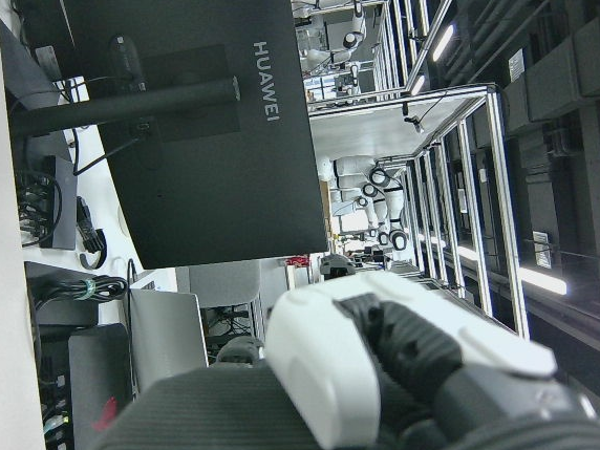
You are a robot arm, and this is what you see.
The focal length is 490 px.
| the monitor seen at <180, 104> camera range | 650 millimeters |
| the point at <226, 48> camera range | 677 millimeters |
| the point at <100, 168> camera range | 945 millimeters |
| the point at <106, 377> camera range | 779 millimeters |
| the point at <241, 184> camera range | 753 millimeters |
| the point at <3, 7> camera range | 685 millimeters |
